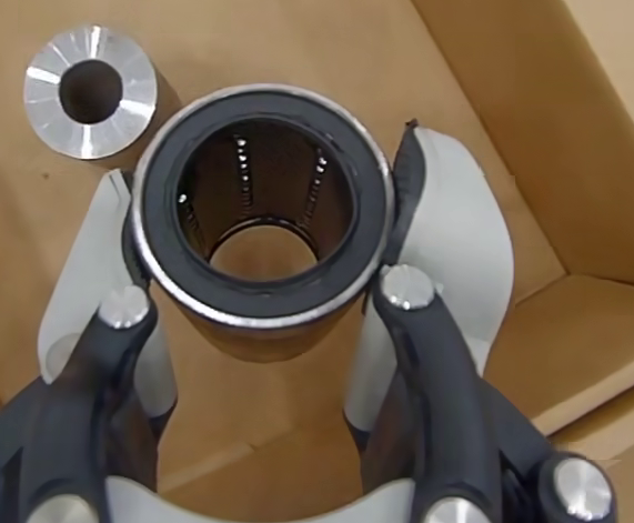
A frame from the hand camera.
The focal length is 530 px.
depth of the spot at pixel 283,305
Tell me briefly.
10.4 cm from the camera.
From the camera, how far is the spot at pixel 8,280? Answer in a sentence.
Its depth is about 18.6 cm.
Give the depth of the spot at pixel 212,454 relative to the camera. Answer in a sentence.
The spot at pixel 212,454 sits about 19.4 cm away.
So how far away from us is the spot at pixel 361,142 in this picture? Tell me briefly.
Looks like 11.2 cm.
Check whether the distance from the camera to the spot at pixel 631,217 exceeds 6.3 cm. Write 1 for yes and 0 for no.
1
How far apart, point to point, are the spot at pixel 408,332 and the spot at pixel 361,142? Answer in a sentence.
It's about 4.4 cm.
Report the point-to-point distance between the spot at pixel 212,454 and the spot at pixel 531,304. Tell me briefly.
About 12.2 cm apart.
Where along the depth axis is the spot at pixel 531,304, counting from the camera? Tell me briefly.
Roughly 19.3 cm from the viewpoint.
